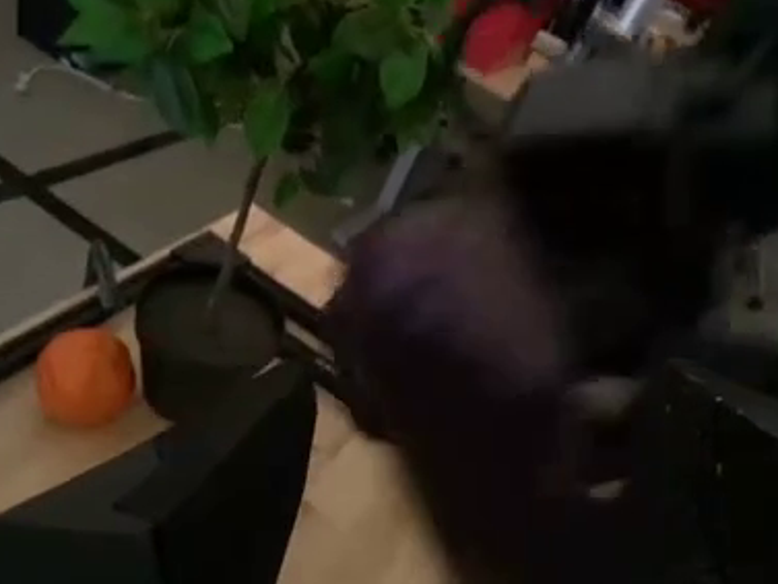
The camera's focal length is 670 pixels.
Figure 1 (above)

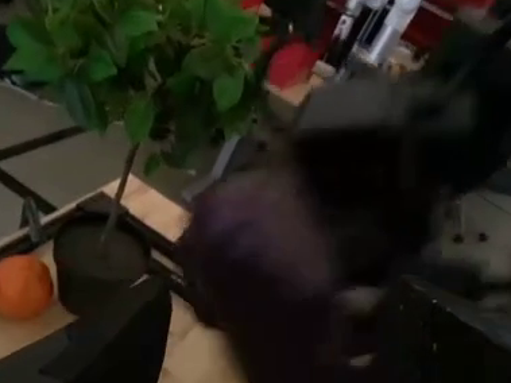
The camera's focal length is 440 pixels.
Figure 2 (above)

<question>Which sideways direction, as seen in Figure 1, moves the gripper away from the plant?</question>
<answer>Right</answer>
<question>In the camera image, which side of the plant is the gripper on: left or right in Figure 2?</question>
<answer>Right</answer>
